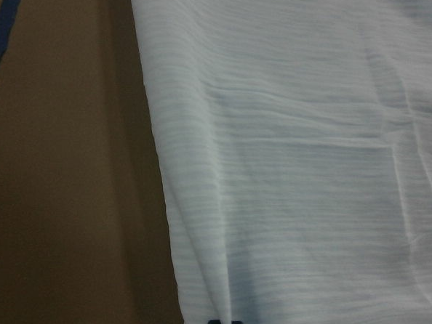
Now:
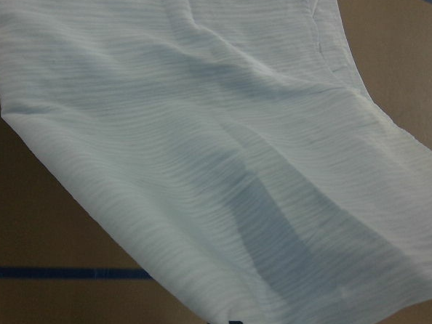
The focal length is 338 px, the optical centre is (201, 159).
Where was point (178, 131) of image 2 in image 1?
out of view
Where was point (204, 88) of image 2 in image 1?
out of view
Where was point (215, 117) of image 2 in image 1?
out of view
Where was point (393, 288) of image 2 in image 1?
out of view
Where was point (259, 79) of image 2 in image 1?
out of view
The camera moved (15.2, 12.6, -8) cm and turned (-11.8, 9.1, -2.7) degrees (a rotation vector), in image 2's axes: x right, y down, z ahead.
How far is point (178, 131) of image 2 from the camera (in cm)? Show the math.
Match in image 1: out of view, so can't triangulate
Estimated depth ~ 26.6 cm
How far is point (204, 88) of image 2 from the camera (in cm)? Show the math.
Match in image 1: out of view, so can't triangulate
Estimated depth ~ 28.5 cm
